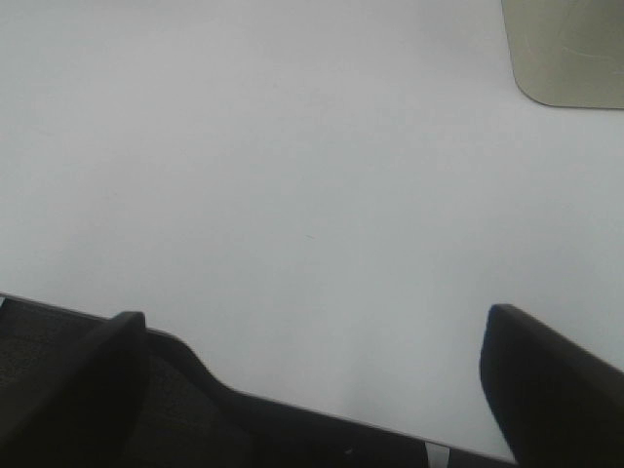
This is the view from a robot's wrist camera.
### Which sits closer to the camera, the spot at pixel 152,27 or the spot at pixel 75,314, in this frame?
the spot at pixel 75,314

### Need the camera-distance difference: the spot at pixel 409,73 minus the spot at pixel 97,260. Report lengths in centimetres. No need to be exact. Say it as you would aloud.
seven centimetres

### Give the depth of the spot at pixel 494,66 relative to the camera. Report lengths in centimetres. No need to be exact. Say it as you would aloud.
forty-three centimetres

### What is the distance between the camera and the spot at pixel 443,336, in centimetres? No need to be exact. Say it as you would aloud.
thirty-three centimetres

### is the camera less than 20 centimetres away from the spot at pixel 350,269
no

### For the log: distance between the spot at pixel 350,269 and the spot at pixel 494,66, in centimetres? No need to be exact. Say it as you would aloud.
twenty-three centimetres

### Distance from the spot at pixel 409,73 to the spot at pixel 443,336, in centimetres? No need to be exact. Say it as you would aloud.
twenty-three centimetres

